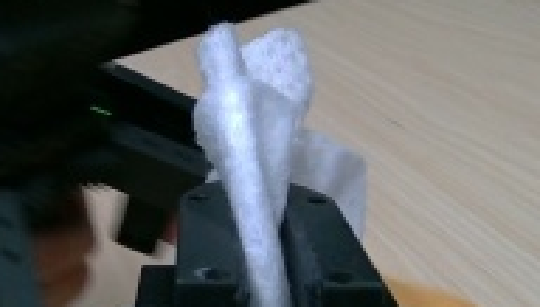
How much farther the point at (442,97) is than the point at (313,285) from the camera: 372 millimeters.
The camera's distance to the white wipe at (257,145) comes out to 104 millimeters.
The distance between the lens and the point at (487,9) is 575 millimeters.
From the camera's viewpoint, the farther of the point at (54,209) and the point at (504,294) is the point at (504,294).
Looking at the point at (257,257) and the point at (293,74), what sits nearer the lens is the point at (257,257).
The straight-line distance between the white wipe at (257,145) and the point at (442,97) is 367 millimeters.
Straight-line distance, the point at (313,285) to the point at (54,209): 140 millimeters.
